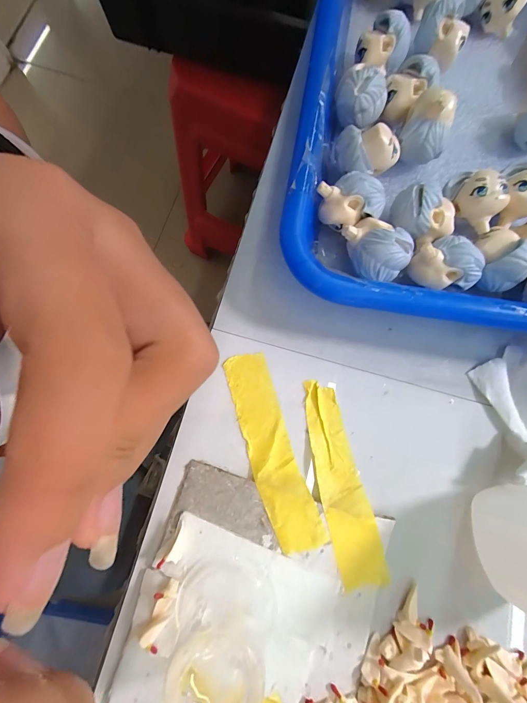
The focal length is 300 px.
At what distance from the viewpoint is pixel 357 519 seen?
0.419 ft

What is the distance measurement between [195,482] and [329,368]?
0.078 m

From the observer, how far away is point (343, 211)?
0.128 m

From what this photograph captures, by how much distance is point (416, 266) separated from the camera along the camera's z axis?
0.130 m

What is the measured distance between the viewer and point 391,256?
0.397ft

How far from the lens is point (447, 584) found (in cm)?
12.8

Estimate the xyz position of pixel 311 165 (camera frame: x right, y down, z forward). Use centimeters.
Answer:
(2.1, -8.0, 12.8)

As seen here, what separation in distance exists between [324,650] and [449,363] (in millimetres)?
131

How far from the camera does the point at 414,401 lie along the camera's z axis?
0.467 ft

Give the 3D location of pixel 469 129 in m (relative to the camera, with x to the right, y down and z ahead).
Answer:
(0.108, -0.117, 0.157)

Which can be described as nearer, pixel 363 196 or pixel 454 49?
pixel 363 196

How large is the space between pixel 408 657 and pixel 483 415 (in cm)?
10.2

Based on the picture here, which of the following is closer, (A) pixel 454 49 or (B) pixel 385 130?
(B) pixel 385 130

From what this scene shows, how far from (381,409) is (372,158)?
4.45 inches

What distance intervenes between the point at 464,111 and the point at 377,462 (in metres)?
0.190

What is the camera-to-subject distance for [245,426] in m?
0.136

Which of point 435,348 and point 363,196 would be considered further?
point 435,348

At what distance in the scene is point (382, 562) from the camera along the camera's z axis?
126 millimetres

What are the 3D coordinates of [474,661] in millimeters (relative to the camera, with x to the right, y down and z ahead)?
(82, 120, 119)

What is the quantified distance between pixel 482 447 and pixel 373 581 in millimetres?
76

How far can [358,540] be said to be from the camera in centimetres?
12.6
